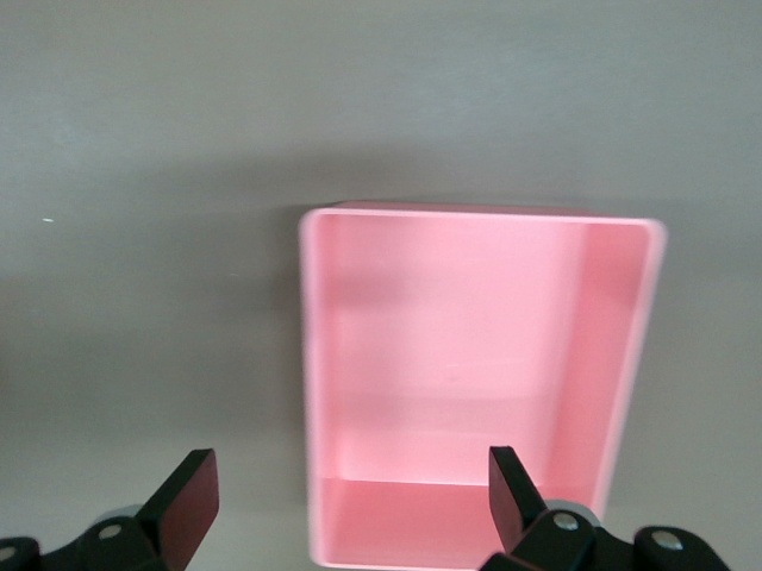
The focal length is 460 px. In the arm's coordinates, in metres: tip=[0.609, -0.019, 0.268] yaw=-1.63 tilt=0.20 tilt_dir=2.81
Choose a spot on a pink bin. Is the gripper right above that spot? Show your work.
Pink bin: pixel (311, 358)
Going straight down, the gripper lands at: (384, 262)
Offset right in the picture ≈ -0.053 m
Offset up in the picture ≈ -0.051 m
Picture right, in the arm's axes = (cos(yaw), sin(yaw)) = (cos(-1.63), sin(-1.63)) = (-0.059, -0.998)
Picture up, in the arm's axes = (-sin(yaw), cos(yaw)) = (0.998, -0.059)
Move = offset right * picture right + offset up * picture up = -0.053 * (-0.059, -0.998) + (-0.051) * (0.998, -0.059) = (-0.048, 0.056) m
Target = tip + move = (0.609, -0.019) + (-0.048, 0.056) = (0.561, 0.037) m
Length of the move = sqrt((-0.048)^2 + 0.056^2) = 0.074 m
Lined up (within 0.02 m)? 0.074 >= 0.02, so no
